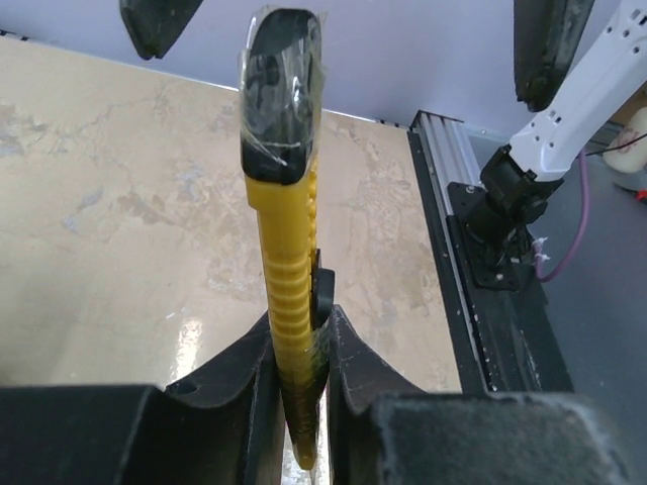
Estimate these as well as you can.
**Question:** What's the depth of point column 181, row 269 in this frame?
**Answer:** 43.7 centimeters

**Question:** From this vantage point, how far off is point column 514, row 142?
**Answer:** 48.0 centimeters

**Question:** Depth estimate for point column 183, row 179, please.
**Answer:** 51.4 centimeters

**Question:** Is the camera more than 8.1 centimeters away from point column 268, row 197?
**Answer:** no

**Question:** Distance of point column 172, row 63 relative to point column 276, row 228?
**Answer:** 72.9 centimeters

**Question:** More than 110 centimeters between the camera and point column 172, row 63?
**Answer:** no

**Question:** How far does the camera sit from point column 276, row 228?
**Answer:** 6.7 centimeters

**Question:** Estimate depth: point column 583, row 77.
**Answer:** 39.7 centimeters

